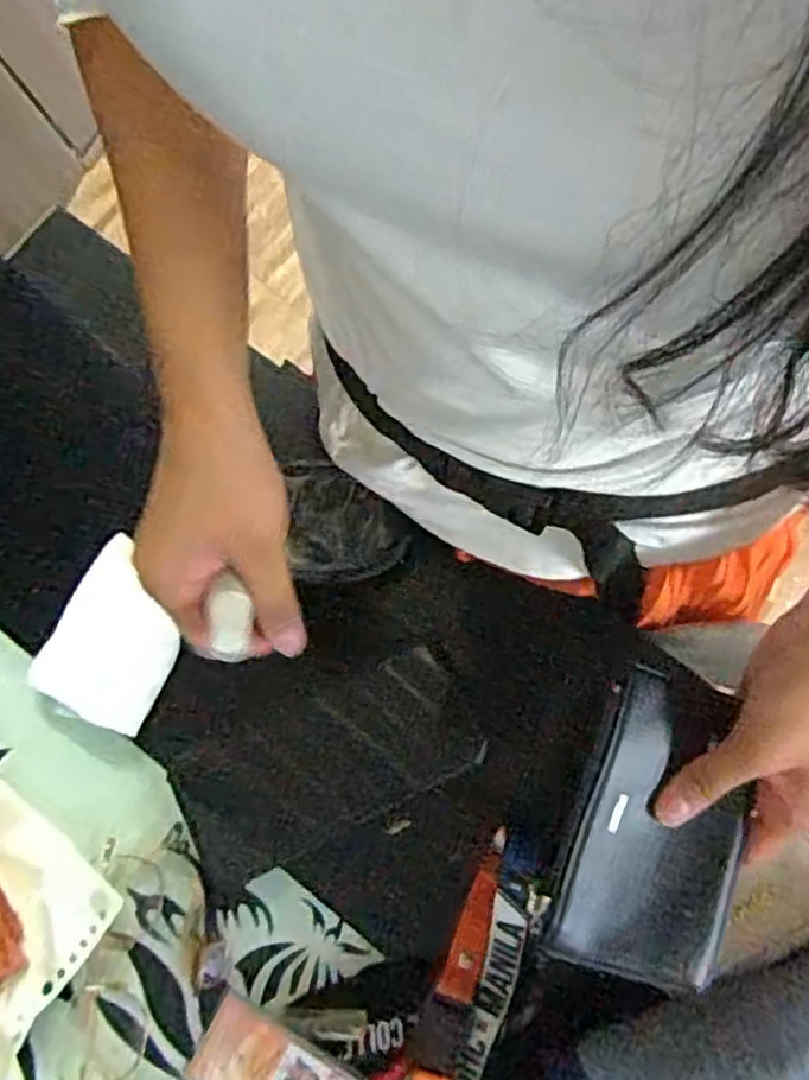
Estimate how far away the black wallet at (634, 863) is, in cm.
37.2
